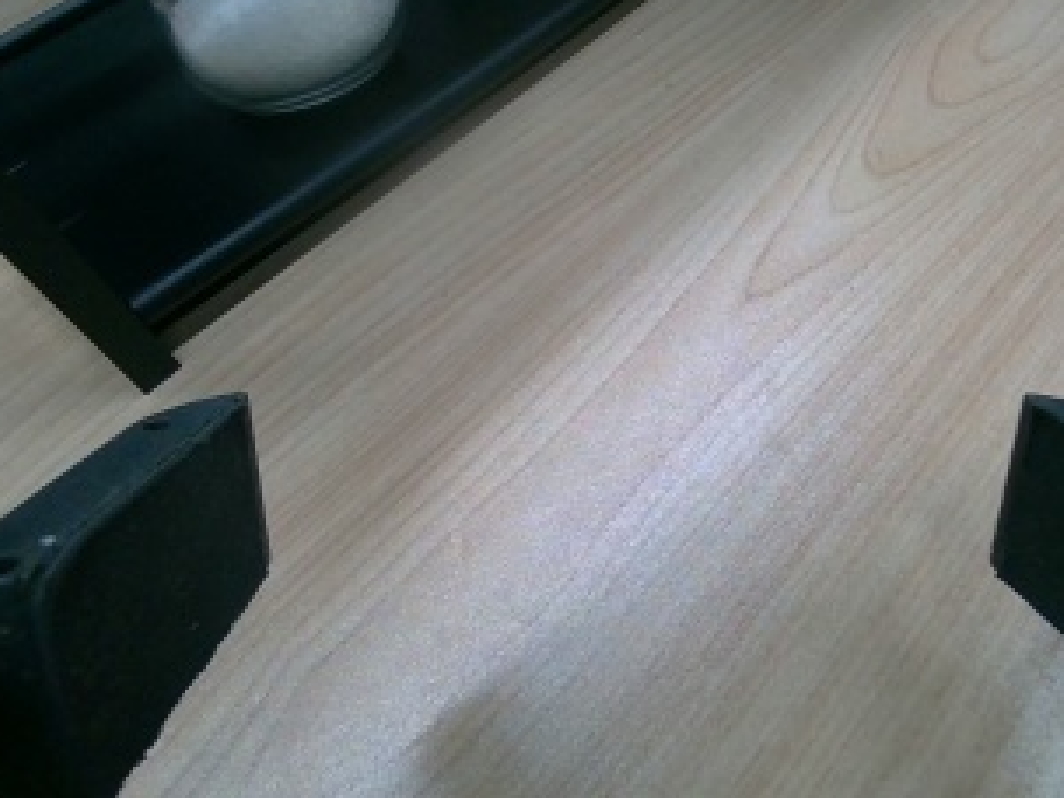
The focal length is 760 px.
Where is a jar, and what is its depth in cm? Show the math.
Location: (285, 22)
Opposite edges: (173, 35), (397, 35)
Size in the image = 397 - 173 = 224 px
Actual size ~ 5.9 cm
Depth = focal length * actual size / size in the image = 760 * 5.9 / 224 = 20.0 cm
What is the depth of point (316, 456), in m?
0.150
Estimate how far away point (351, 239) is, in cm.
19.2
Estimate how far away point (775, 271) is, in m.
0.156
